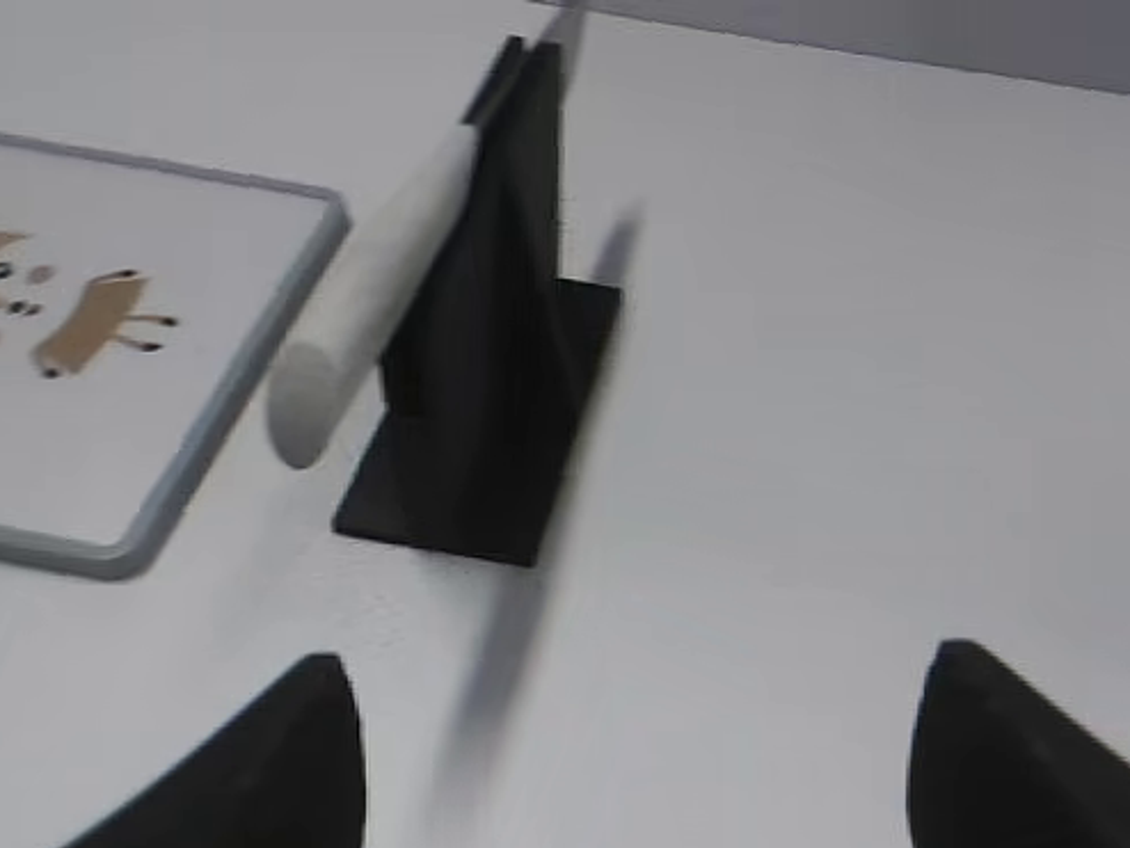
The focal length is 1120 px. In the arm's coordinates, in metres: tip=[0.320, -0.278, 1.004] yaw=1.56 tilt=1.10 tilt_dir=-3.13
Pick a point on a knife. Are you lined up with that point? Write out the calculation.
Knife: pixel (367, 284)
Spot straight below the gripper: below the image
Offset right in the image: about -0.073 m
Offset up in the image: about 0.176 m
Image right, in the arm's axes = (cos(yaw), sin(yaw)) = (cos(1.56), sin(1.56)) = (0.011, 1.000)
Image up, in the arm's axes = (-sin(yaw), cos(yaw)) = (-1.000, 0.011)
Move = offset right * image right + offset up * image up = -0.073 * (0.011, 1.000) + 0.176 * (-1.000, 0.011) = (-0.177, -0.071) m
Goal = tip + move = (0.320, -0.278) + (-0.177, -0.071) = (0.143, -0.349) m
Length of the move = sqrt((-0.177)^2 + (-0.071)^2) = 0.191 m
Lined up (within 0.02 m)? 0.191 >= 0.02, so no
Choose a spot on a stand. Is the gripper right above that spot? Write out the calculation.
Stand: pixel (481, 369)
Spot straight below the gripper: below the image
Offset right in the image: about -0.060 m
Offset up in the image: about 0.233 m
Image right, in the arm's axes = (cos(yaw), sin(yaw)) = (cos(1.56), sin(1.56)) = (0.011, 1.000)
Image up, in the arm's axes = (-sin(yaw), cos(yaw)) = (-1.000, 0.011)
Move = offset right * image right + offset up * image up = -0.060 * (0.011, 1.000) + 0.233 * (-1.000, 0.011) = (-0.234, -0.057) m
Goal = tip + move = (0.320, -0.278) + (-0.234, -0.057) = (0.086, -0.335) m
Length of the move = sqrt((-0.234)^2 + (-0.057)^2) = 0.241 m
Lined up (within 0.02 m)? 0.241 >= 0.02, so no
